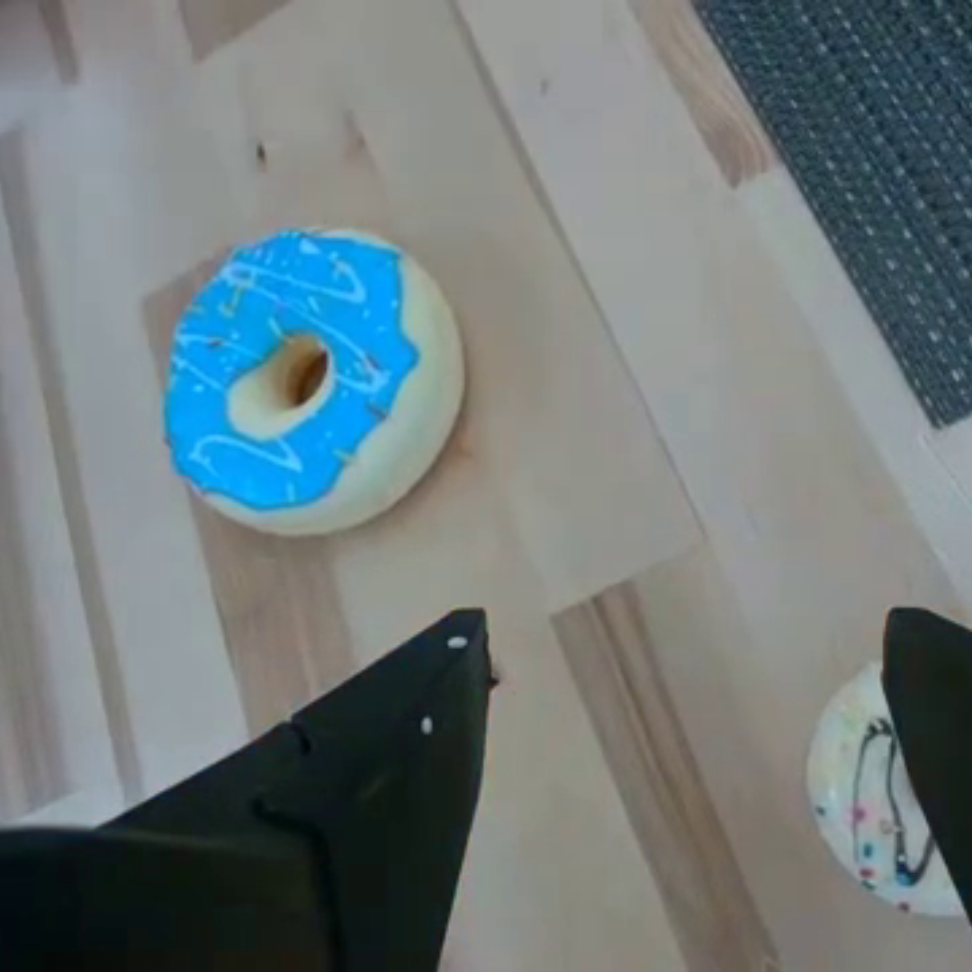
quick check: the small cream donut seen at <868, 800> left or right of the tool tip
right
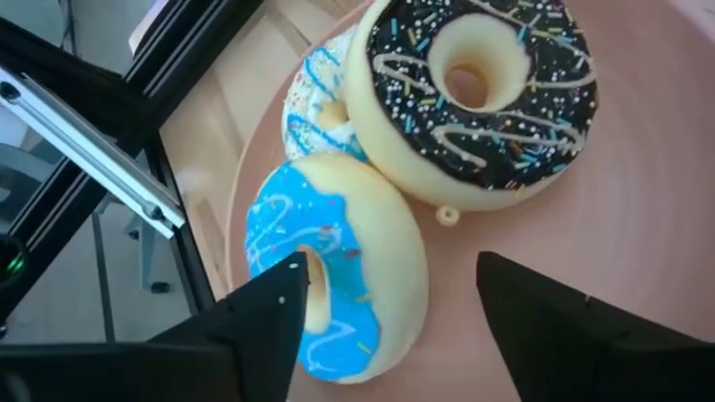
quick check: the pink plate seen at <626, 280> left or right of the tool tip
right
